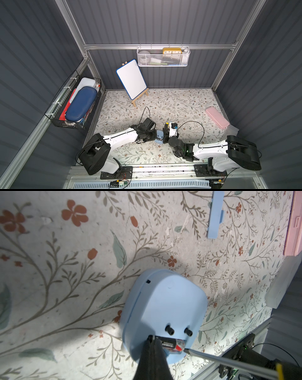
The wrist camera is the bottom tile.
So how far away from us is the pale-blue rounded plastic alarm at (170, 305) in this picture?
roughly 0.095 meters
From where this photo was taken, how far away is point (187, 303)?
roughly 0.106 meters
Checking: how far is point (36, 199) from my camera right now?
roughly 0.069 meters
